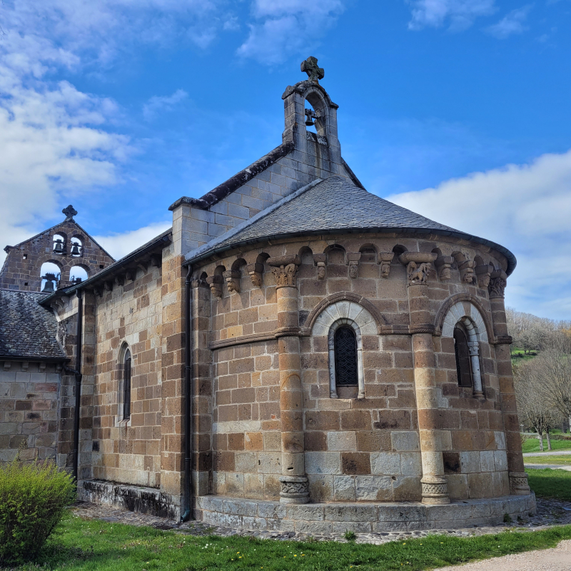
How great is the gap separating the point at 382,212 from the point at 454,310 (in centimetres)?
241

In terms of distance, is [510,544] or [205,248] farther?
[205,248]

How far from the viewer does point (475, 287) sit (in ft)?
37.6

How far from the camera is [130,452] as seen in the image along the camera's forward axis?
1381 centimetres

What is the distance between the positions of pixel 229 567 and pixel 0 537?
10.5ft

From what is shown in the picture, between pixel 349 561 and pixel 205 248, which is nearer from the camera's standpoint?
pixel 349 561

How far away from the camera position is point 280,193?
14.3 m

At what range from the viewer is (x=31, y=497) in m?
7.80

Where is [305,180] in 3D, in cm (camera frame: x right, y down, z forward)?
(54, -282, 1500)

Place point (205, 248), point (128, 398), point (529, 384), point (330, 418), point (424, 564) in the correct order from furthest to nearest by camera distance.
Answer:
point (529, 384) > point (128, 398) > point (205, 248) > point (330, 418) > point (424, 564)

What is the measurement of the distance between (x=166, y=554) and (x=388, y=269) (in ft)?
19.6

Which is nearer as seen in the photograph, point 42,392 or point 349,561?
point 349,561

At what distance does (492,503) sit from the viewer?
32.0 feet

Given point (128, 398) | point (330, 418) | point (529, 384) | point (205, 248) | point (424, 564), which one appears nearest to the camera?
point (424, 564)

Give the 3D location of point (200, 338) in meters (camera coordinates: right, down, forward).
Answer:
(-1.78, 1.11, 11.73)

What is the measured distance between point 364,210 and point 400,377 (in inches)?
138

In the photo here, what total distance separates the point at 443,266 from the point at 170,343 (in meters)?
5.88

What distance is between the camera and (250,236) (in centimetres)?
1089

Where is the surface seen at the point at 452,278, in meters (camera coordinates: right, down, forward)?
(3.26, -0.15, 10.97)

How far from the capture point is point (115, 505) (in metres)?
13.4

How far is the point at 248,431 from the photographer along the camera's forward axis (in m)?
10.7

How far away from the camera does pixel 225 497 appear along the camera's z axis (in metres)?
10.6

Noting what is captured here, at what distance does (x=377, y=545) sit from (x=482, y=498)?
2.89m
